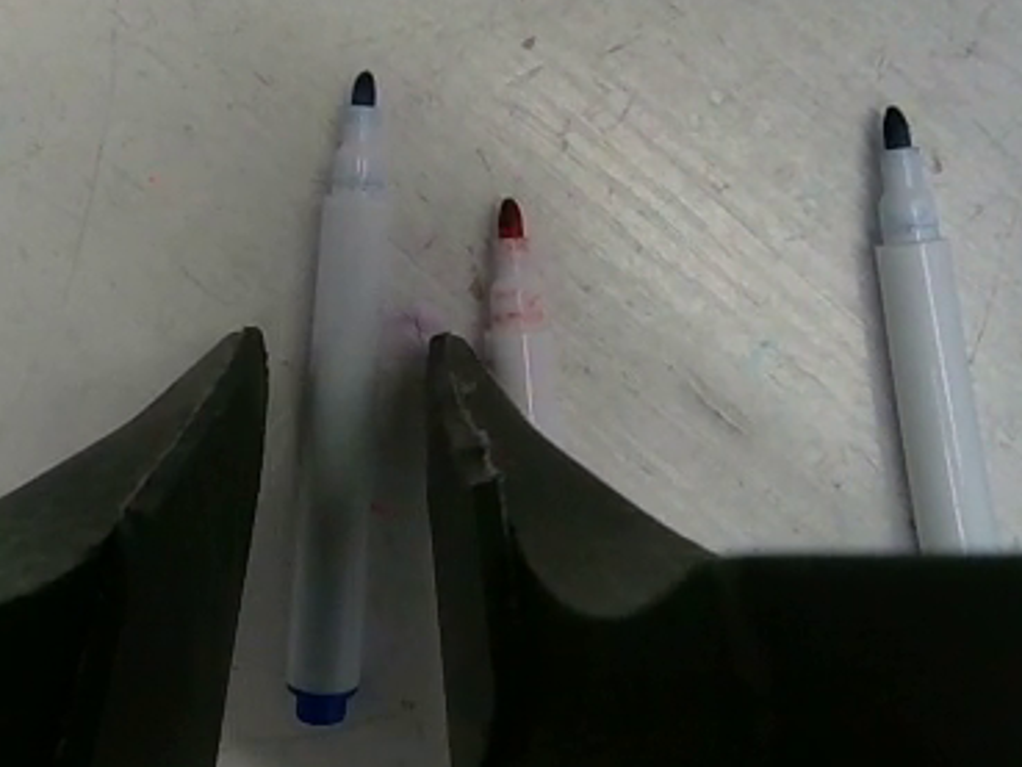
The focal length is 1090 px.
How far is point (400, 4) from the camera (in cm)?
15.1
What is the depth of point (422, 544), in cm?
15.2
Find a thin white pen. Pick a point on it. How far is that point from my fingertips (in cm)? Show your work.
Where the fingertips would meet: at (342, 364), depth ≈ 14.9 cm
Thin white pen: at (336, 474), depth ≈ 14.9 cm
Ahead = object depth − fingertip depth = 14.9 − 14.9 = 0.0 cm
Right of the fingertips ≈ -0.1 cm
Down from the fingertips ≈ 1.5 cm
Straight-line distance = √(ahead² + right² + down²) = √(0.0² + (-0.1)² + 1.5²) = 1.5 cm
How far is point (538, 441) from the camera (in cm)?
10.7
